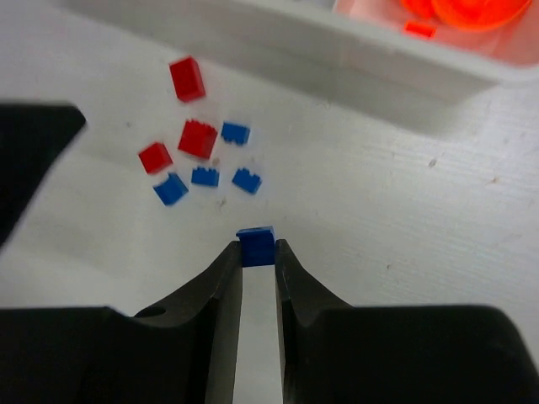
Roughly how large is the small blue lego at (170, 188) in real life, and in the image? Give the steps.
Actual size ≈ 1.8 cm
Edges: (160, 198), (181, 180)
Apparent size = √((181 - 160)² + (198 - 180)²) = 28 px
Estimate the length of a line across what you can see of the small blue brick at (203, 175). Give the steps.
Actual size ≈ 1.7 cm
Edges: (192, 174), (218, 178)
Apparent size = √((218 - 192)² + (178 - 174)²) = 26 px
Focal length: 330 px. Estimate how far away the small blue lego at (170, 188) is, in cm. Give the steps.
Depth = focal length · actual size / apparent size = 330 · 1.8 / 28 = 21.2 cm
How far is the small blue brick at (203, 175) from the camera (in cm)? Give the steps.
Depth = focal length · actual size / apparent size = 330 · 1.7 / 26 = 21.6 cm
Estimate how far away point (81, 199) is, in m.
0.240
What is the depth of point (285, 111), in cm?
20.3
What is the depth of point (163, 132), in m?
0.223
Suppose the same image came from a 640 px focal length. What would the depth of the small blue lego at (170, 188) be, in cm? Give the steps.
Depth = focal length · actual size / apparent size = 640 · 1.8 / 28 = 41.1 cm
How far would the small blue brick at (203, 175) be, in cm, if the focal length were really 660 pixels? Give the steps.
Depth = focal length · actual size / apparent size = 660 · 1.7 / 26 = 43.2 cm
